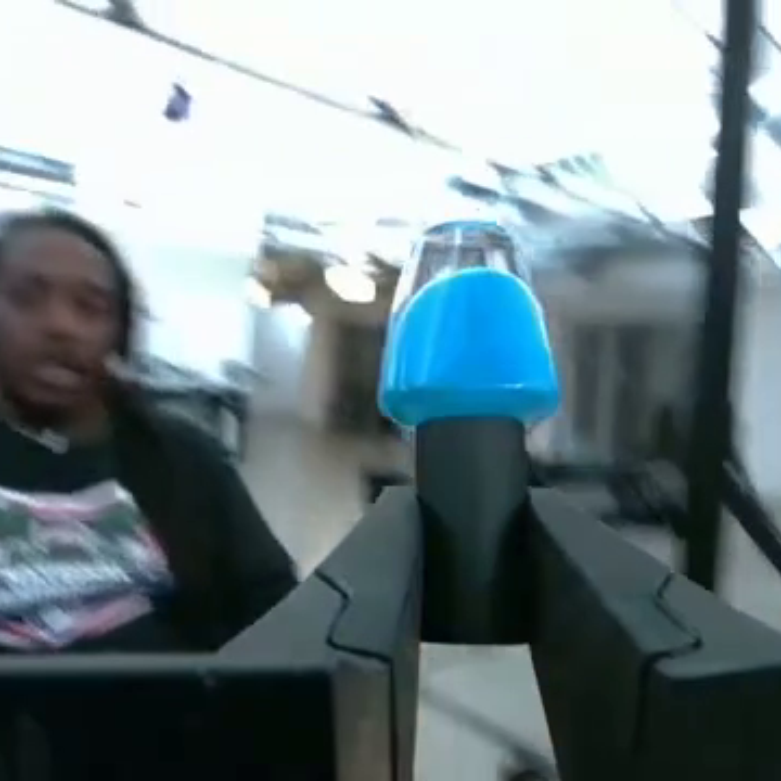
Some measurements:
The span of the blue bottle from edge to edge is 0.022 metres.
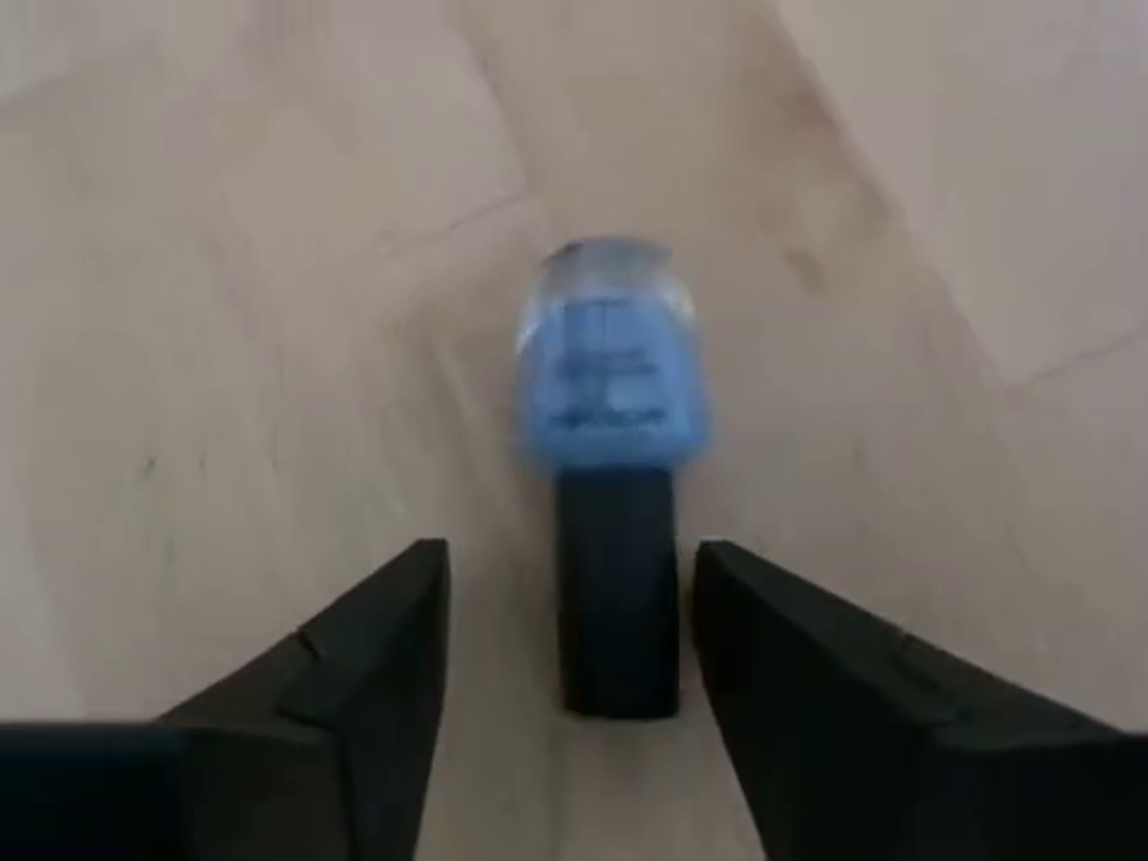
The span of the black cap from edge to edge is 0.015 metres.
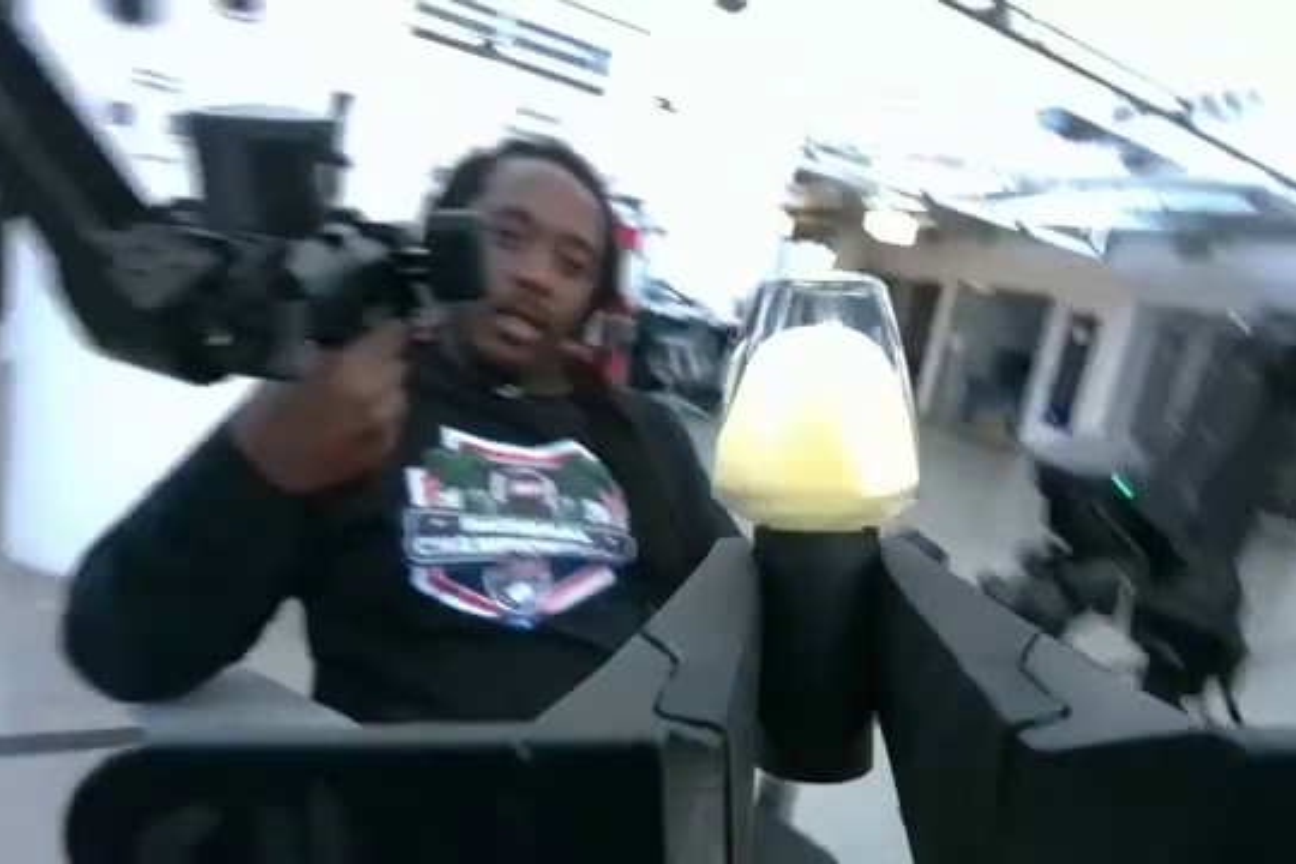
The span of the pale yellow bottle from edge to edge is 0.024 metres.
